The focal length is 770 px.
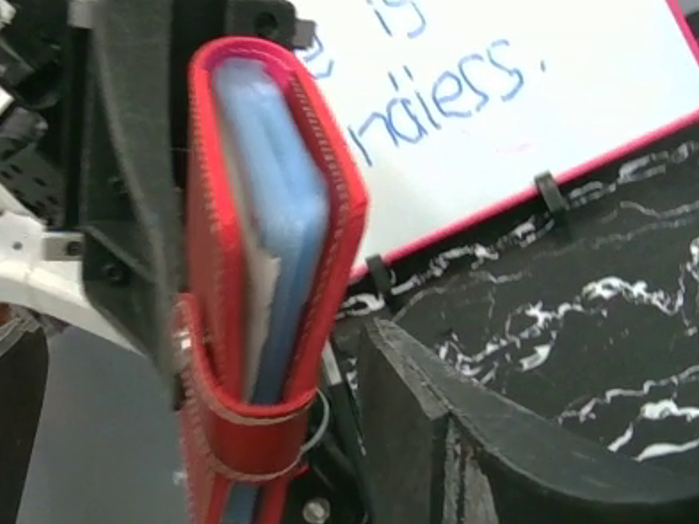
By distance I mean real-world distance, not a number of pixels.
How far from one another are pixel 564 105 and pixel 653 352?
20.8 centimetres

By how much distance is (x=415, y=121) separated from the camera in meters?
0.652

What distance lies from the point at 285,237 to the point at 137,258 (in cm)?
10.0

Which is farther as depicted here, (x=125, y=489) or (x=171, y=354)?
(x=125, y=489)

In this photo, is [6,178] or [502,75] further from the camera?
[502,75]

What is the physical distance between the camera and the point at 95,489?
2.131 ft

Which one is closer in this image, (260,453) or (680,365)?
(260,453)

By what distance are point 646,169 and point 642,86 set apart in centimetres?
6.9

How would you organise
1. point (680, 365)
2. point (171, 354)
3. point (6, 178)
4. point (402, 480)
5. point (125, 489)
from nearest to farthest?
point (402, 480), point (171, 354), point (6, 178), point (680, 365), point (125, 489)

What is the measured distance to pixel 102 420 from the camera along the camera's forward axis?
0.700 m

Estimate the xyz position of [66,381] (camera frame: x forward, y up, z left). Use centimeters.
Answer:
(75.3, -12.1, 28.7)

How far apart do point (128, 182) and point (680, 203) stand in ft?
1.711

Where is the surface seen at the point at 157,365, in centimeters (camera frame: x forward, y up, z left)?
(21.1, -2.9, 5.4)

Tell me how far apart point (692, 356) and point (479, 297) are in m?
0.158

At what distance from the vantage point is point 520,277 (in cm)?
63.5

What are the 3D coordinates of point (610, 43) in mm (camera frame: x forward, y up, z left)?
(632, 171, -201)

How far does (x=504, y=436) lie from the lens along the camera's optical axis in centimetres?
8.9

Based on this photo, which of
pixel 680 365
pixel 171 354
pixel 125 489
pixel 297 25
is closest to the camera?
pixel 171 354

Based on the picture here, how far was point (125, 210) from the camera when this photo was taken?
0.775 ft

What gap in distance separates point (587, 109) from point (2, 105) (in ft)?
1.487

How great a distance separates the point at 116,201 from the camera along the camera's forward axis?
0.235m

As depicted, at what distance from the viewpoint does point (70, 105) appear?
244mm

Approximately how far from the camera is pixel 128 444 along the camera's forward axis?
2.192ft
